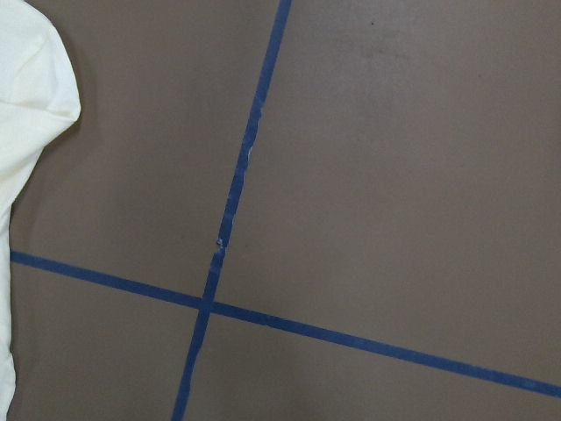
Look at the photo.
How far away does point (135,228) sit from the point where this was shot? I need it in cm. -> ~34.2 cm
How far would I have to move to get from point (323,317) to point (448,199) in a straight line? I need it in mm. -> ~144 mm
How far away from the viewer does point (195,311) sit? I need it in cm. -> ~34.2 cm
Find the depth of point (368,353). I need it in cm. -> ~34.1 cm
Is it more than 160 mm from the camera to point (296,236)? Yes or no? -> yes
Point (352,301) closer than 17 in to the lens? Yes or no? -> yes
